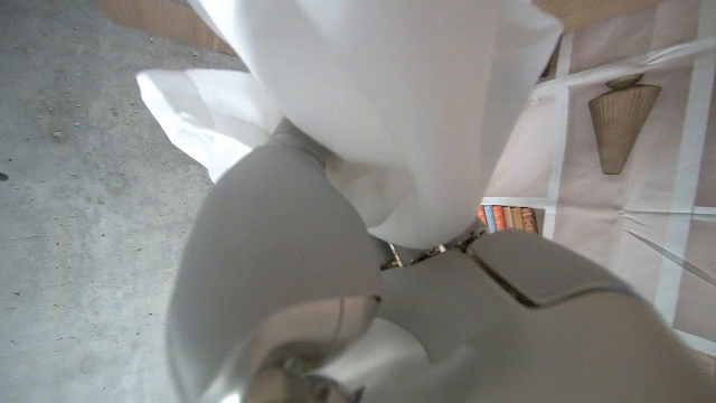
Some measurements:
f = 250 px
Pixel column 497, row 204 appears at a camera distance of 22.0 inches.
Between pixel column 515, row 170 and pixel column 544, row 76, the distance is 6.5 inches.
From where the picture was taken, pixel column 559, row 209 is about 17.9 inches away.
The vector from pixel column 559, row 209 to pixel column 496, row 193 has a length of 4.8 inches.
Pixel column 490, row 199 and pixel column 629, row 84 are 10.5 inches apart.
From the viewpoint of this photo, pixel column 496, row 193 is 21.9 inches away.
